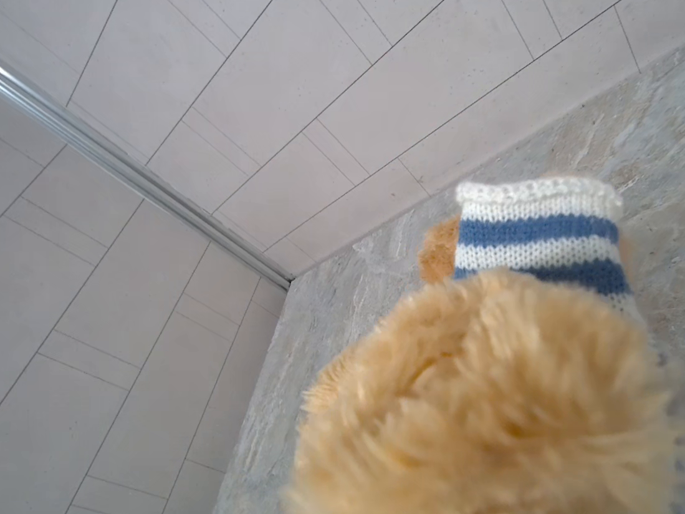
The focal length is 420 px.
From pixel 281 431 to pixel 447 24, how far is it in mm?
566

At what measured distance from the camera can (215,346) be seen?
0.834 metres

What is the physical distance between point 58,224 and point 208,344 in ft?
0.957

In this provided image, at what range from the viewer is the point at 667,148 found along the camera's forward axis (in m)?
0.381

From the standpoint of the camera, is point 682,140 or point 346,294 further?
point 346,294

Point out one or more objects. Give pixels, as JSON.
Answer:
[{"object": "fur", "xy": [477, 443]}]

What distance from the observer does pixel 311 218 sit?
82.8 cm

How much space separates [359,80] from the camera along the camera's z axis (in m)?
0.614

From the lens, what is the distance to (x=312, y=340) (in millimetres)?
716

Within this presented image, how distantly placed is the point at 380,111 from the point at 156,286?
1.603 ft

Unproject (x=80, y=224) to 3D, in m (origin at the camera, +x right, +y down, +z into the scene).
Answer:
(-0.421, -0.046, 0.776)

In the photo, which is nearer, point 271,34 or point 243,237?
point 271,34

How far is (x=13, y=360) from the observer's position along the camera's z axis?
2.154 ft

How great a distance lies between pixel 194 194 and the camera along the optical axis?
86.6cm

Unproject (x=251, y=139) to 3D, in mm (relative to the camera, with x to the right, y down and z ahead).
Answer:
(-142, -175, 738)

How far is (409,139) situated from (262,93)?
22.6 cm

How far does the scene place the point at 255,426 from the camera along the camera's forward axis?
0.697m

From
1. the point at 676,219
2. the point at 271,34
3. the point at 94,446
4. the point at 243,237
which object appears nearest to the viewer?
the point at 676,219
